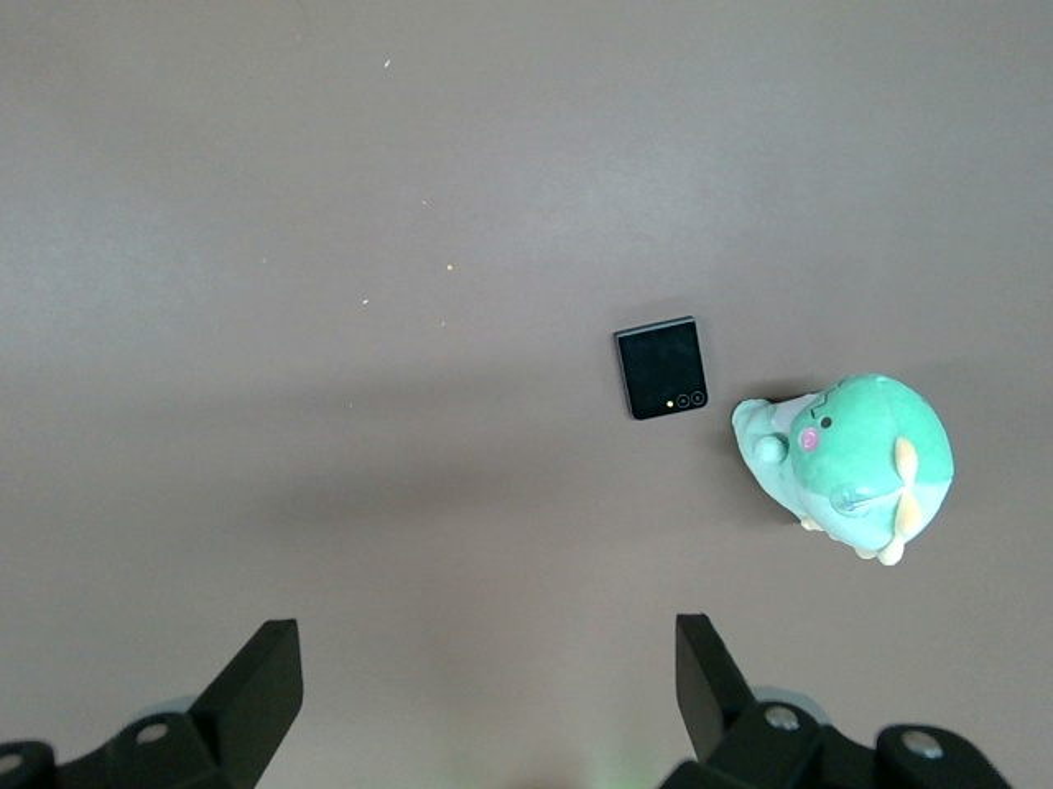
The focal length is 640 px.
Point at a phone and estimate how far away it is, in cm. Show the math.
Position in the image: (662, 370)
Endpoints: (653, 325), (672, 413)
Span in pixels = √((672 − 653)² + (413 − 325)²) = 90 px
True span ≈ 8.3 cm
Distance from the camera = focal length × true span / span in pixels = 640 × 8.3 / 90 = 59.0 cm
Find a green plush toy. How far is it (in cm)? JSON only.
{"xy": [856, 462], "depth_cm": 42.6}
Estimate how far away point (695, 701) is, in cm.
13.4
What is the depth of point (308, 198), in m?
0.559
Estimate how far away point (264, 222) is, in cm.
56.4
